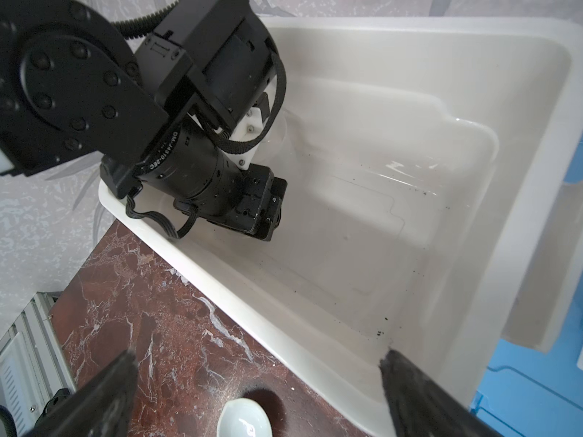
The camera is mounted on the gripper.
How deep is the dish at (245, 418) relative to the fingertips, in the gripper's pointing direction?

90 millimetres.

How far should the hand move laterally to line up with the dish at (245, 418)?

11 millimetres to the left.

Tell me the up/down offset of the dish at (245, 418) relative to the end effector's line of sight in the wrist image.

220 millimetres down.

